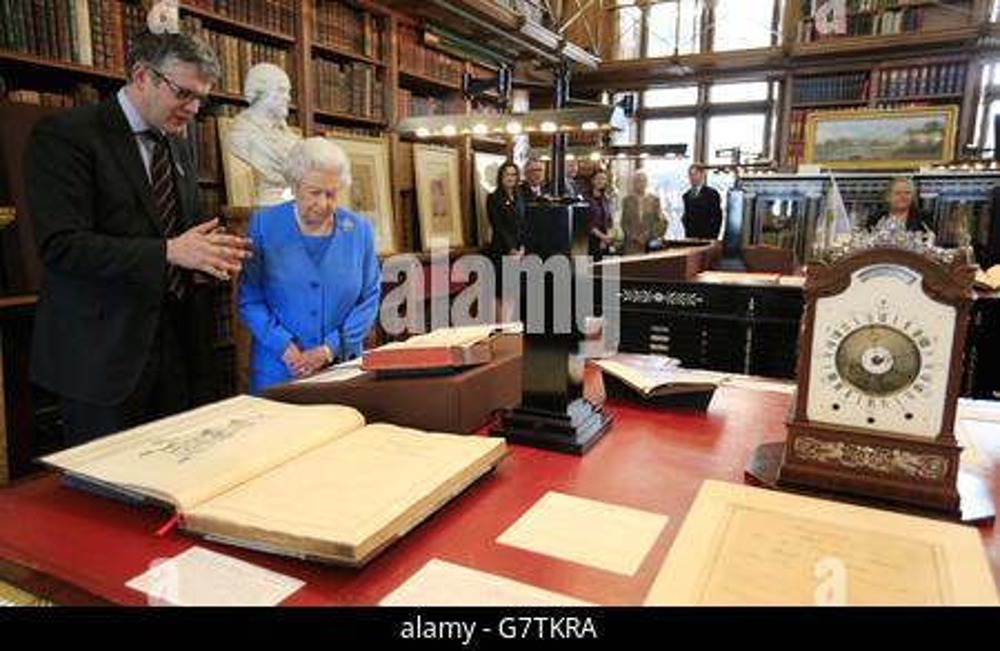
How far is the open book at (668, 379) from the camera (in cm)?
136.3
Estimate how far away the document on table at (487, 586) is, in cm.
68.0
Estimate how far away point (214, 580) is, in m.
0.687
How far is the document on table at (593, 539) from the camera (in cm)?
81.2
